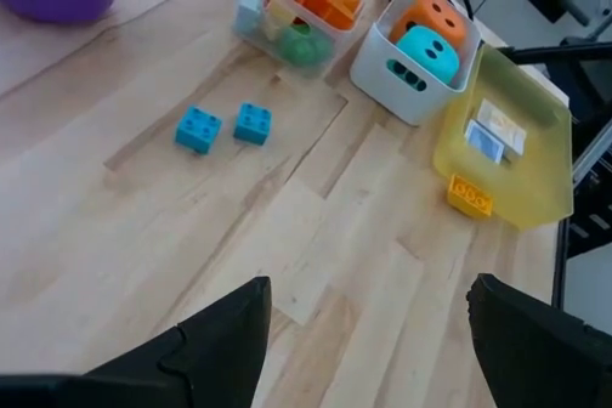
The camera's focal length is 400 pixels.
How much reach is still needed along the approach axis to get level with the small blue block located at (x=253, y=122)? Approximately 30.7cm.
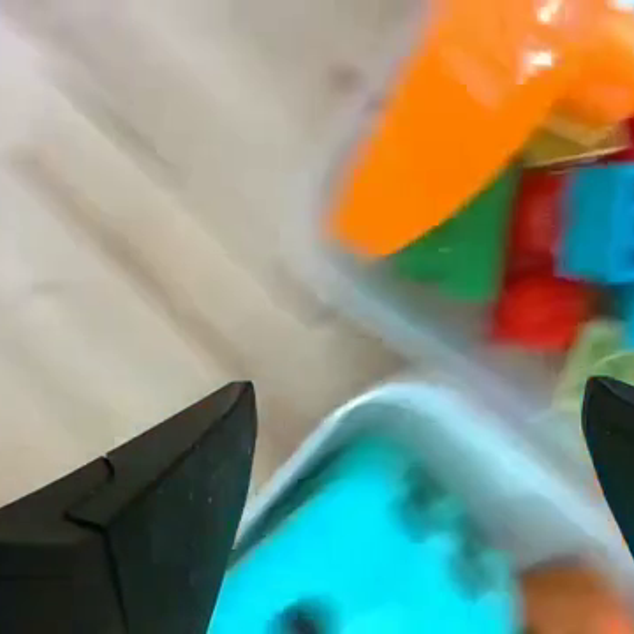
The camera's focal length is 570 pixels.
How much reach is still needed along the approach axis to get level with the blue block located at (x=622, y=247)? Approximately 6.0cm.
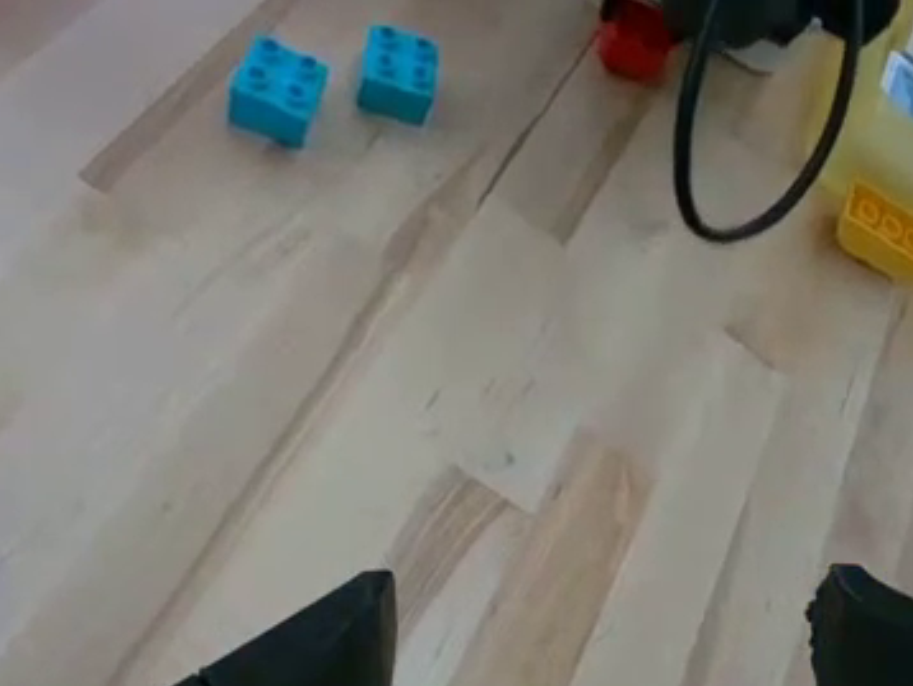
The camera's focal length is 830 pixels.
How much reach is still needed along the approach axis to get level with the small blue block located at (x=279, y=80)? Approximately 27.3cm.
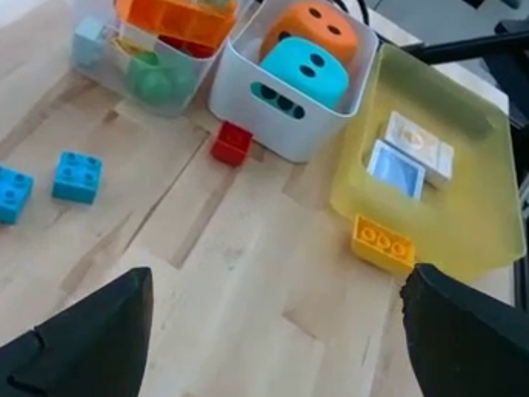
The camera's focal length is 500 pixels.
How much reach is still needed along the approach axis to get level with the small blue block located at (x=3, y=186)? Approximately 23.6cm.
